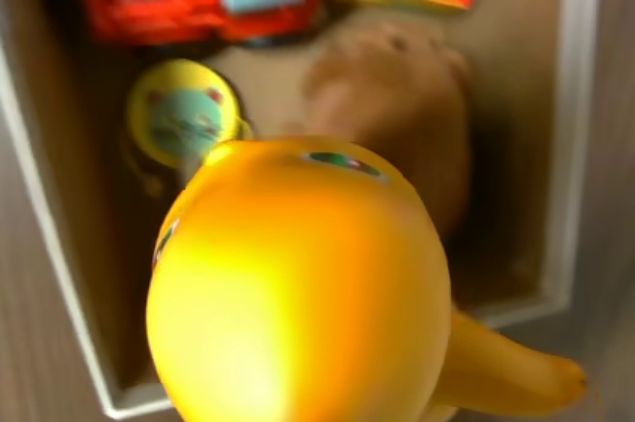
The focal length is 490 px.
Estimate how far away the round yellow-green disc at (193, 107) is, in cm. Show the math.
True size: about 5.3 cm
Edges: (136, 144), (230, 84)
Size in the image = sqrt((230 - 136)^2 + (144 - 84)^2) = 112 px
Distance = focal length * true size / size in the image = 490 * 5.3 / 112 = 23.2 cm
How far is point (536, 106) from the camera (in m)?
0.196
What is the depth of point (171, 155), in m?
0.240
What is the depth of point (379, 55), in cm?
19.5
